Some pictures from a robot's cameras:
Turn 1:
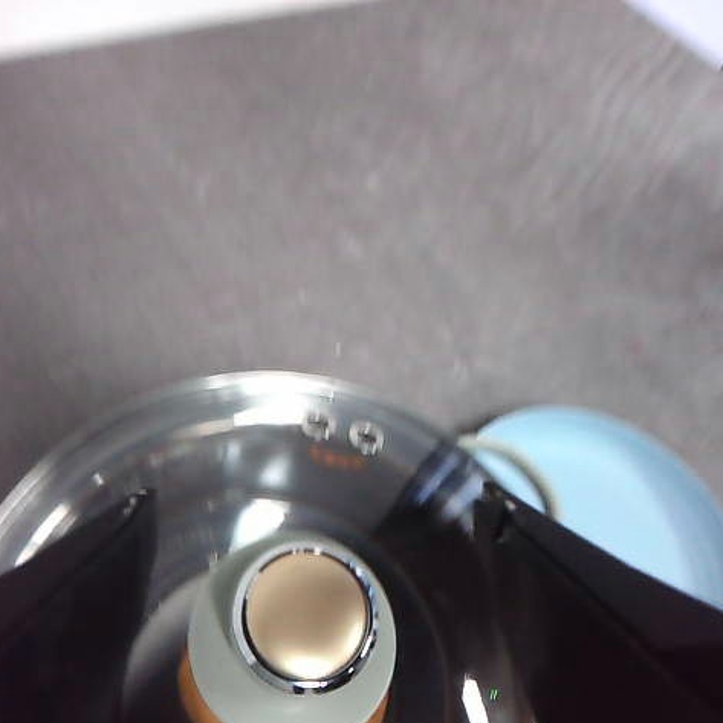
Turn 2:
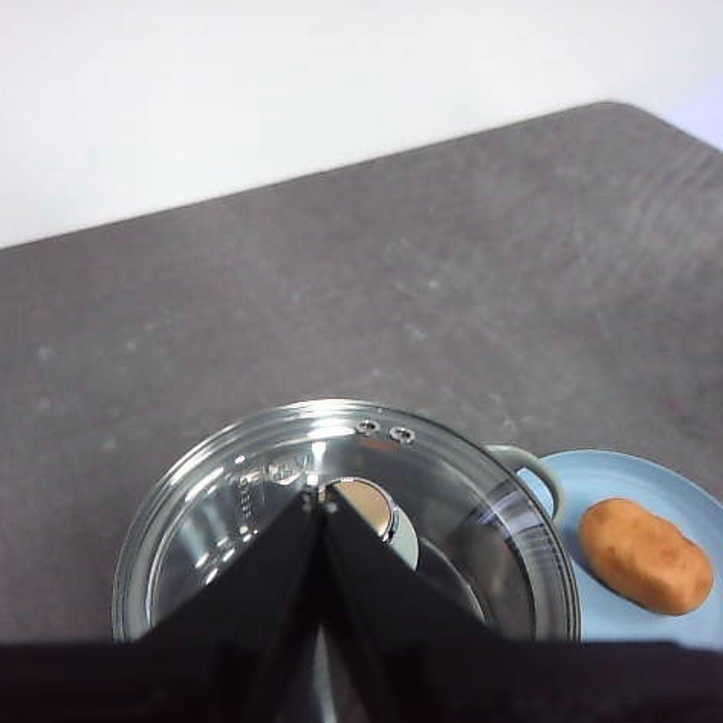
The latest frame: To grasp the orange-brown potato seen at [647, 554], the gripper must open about 0.06 m.
